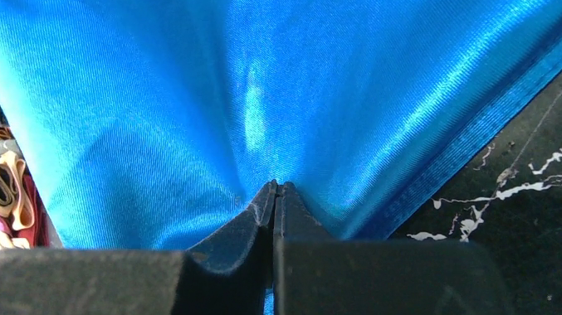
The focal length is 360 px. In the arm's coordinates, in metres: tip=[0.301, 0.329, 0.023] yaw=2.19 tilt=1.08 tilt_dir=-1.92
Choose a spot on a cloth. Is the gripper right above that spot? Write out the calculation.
Cloth: pixel (232, 66)
Where the gripper would land: (284, 188)
Offset right in the picture ~ -0.023 m
Offset up in the picture ~ 0.052 m
Picture right, in the arm's axes = (cos(yaw), sin(yaw)) = (cos(2.19), sin(2.19)) = (-0.580, 0.814)
Picture up, in the arm's axes = (-sin(yaw), cos(yaw)) = (-0.814, -0.580)
Move = offset right * picture right + offset up * picture up = -0.023 * (-0.580, 0.814) + 0.052 * (-0.814, -0.580) = (-0.029, -0.049) m
New position = tip + move = (0.301, 0.329) + (-0.029, -0.049) = (0.272, 0.280) m
Length of the move = sqrt((-0.029)**2 + (-0.049)**2) = 0.057 m
Lined up (within 0.02 m)? 0.057 >= 0.02, so no
